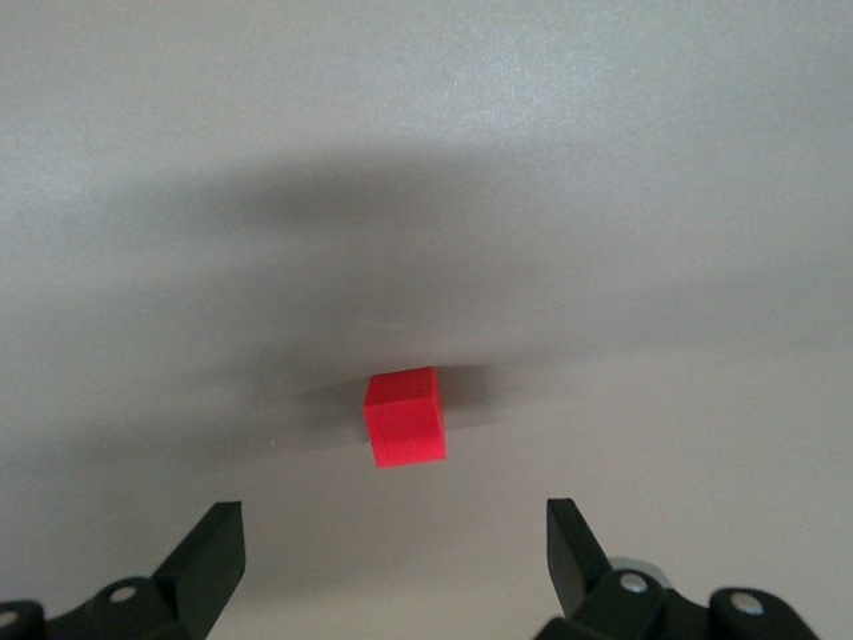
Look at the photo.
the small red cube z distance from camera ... 247 mm.
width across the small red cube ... 36 mm.
